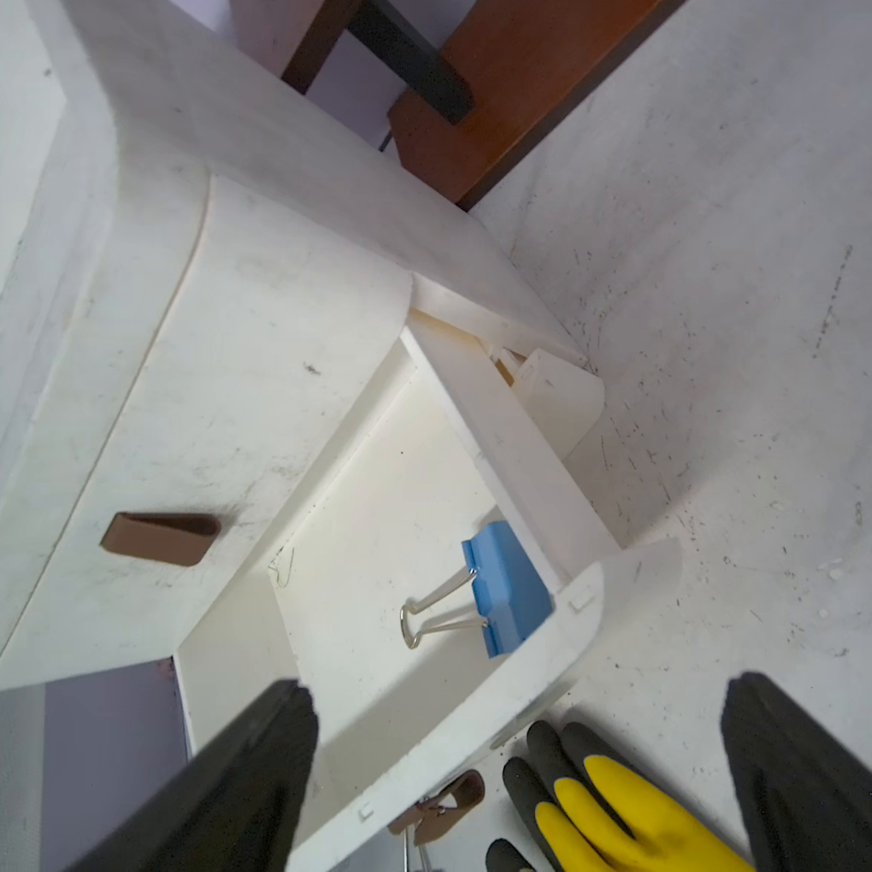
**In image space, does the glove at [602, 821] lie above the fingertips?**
No.

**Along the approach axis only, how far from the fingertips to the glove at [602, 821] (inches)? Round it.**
Approx. 3in.

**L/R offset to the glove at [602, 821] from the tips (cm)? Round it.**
Roughly 5cm right for the glove at [602, 821].

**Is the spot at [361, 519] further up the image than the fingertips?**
Yes.

